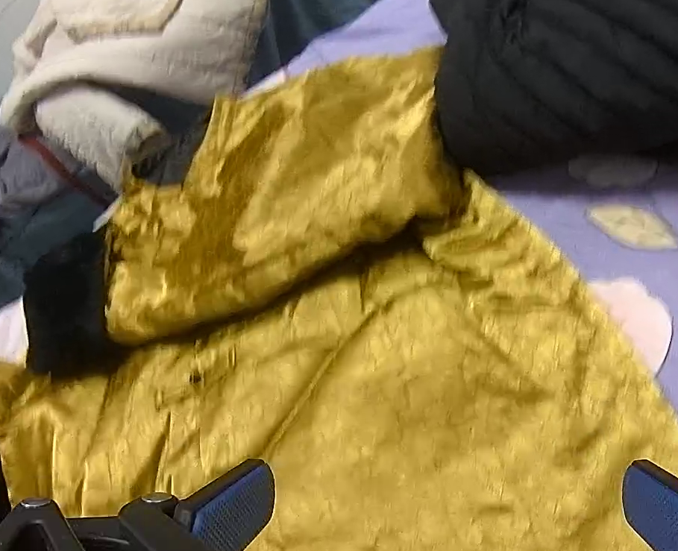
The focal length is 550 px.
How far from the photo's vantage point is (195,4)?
2.333 feet

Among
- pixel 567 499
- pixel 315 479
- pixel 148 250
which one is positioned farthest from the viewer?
pixel 148 250

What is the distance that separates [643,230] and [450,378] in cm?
14.1

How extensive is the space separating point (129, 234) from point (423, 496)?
37.3cm

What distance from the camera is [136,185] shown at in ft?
1.775

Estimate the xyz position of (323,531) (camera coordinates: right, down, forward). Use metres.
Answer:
(-0.012, 0.131, 0.272)

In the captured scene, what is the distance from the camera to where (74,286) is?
431mm

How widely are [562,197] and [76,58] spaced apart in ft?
2.448

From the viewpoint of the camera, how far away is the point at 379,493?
0.878 feet

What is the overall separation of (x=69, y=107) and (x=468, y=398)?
2.541 feet

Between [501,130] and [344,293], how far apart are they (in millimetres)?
137

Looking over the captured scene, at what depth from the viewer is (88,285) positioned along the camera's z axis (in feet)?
1.410

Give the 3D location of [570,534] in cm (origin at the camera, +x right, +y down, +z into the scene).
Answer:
(9.9, 11.3, 21.3)

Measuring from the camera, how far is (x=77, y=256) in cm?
45.2

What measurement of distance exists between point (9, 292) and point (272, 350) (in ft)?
3.440

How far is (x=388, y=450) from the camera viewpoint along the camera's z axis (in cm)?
27.8

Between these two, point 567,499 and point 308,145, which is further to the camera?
point 308,145

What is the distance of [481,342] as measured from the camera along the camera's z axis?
0.296 m

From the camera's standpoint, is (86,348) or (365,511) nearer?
(365,511)

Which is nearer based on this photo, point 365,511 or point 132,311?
point 365,511

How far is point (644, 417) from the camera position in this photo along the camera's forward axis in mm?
218

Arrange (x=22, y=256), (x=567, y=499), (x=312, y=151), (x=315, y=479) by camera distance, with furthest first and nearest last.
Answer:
(x=22, y=256), (x=312, y=151), (x=315, y=479), (x=567, y=499)

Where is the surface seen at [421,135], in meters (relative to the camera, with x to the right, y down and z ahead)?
(0.050, -0.089, 0.345)
